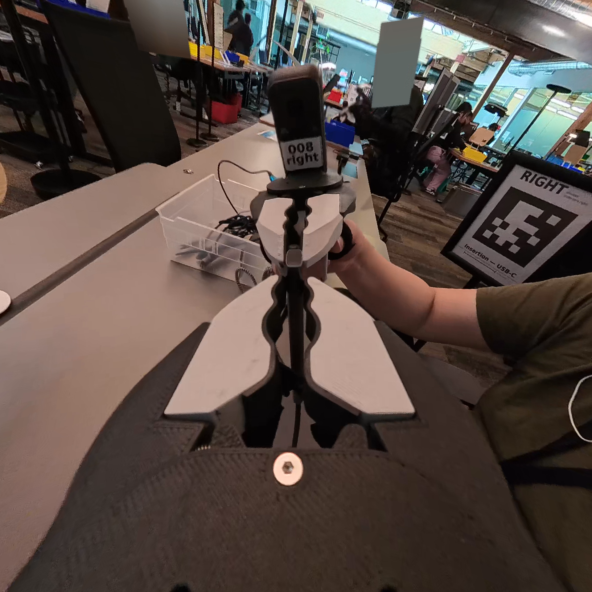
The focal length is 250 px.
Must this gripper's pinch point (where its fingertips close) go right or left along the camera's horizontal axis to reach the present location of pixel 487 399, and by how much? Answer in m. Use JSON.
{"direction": "right", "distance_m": 0.303}

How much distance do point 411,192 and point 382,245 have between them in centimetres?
398.0

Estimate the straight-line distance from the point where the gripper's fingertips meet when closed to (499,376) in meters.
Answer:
1.930

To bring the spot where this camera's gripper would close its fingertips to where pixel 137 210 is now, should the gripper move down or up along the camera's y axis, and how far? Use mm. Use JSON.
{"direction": "up", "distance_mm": 179}

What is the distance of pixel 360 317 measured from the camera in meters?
0.097

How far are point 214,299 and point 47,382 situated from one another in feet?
0.726

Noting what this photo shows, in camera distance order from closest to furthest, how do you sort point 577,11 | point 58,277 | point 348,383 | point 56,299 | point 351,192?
point 348,383, point 351,192, point 56,299, point 58,277, point 577,11

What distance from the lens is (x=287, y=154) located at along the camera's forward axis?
0.801 ft

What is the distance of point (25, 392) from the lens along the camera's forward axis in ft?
0.856

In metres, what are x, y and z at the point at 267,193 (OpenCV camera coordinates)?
(-0.027, -0.097, 0.236)

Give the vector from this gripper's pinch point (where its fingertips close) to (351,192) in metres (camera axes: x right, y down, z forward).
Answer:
(0.048, -0.081, 0.071)

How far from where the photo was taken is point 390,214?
120.36 inches

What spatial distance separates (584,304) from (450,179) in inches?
213.62

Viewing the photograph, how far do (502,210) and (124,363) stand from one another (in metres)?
0.895

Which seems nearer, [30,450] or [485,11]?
[30,450]

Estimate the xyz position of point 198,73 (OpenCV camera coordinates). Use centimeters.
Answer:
(-118.3, -268.4, 300.1)

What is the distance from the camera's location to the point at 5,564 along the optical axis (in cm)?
18.4

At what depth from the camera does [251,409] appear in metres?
0.068

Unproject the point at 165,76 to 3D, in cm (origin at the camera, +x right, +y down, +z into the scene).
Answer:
(-228.4, -385.2, 435.4)

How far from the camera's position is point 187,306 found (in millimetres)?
398

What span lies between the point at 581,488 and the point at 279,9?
298.00 inches

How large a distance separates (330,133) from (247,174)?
1087 mm

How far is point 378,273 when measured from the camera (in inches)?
13.39

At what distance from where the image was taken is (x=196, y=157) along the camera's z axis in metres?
0.941

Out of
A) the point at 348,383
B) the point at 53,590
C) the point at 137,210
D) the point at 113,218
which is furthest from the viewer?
the point at 137,210

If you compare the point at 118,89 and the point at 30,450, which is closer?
the point at 30,450

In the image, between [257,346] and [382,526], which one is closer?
[382,526]
